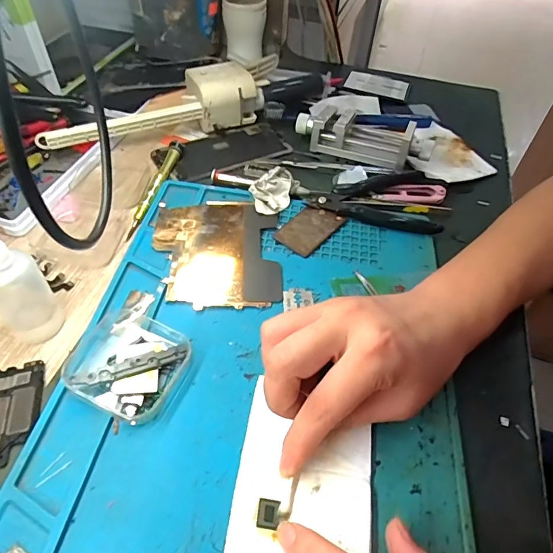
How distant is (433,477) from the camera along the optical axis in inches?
9.44

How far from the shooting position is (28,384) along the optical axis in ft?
0.866

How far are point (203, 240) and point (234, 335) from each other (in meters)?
0.093

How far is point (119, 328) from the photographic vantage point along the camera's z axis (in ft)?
0.950

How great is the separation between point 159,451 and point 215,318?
9.6 centimetres

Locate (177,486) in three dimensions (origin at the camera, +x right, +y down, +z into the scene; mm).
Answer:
(-54, 115, 231)

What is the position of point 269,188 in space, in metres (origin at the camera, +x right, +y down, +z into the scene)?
(-0.006, -0.081, 0.388)

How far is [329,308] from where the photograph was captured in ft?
0.787

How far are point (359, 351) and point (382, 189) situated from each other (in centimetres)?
22.9

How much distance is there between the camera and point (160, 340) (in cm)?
28.3

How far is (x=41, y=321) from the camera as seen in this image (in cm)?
28.2

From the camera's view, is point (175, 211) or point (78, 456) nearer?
point (78, 456)

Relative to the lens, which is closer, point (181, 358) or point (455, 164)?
point (181, 358)

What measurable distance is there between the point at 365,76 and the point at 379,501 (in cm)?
50.4

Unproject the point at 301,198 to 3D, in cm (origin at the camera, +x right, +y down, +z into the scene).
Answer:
(2.3, -7.3, 39.4)

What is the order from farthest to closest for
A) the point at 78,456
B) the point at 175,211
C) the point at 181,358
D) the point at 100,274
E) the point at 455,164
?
the point at 455,164 > the point at 175,211 > the point at 100,274 > the point at 181,358 > the point at 78,456

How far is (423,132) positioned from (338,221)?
0.618 feet

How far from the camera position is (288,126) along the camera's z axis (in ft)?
1.529

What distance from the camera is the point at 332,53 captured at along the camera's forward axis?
0.583 meters

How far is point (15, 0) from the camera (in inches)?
15.53

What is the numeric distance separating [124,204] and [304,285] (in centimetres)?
18.5

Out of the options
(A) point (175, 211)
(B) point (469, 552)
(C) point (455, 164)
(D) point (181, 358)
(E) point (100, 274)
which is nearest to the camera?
(B) point (469, 552)

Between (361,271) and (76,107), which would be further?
(76,107)
